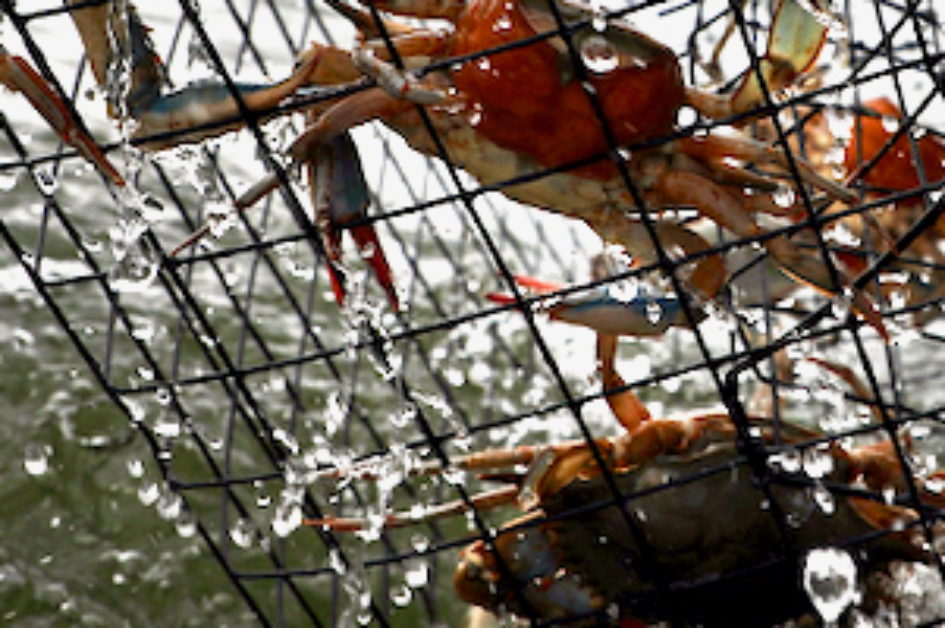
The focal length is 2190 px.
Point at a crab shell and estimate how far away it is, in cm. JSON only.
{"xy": [685, 532], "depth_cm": 66.9}
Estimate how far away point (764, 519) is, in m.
0.670
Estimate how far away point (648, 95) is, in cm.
60.7
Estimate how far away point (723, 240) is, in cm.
63.5
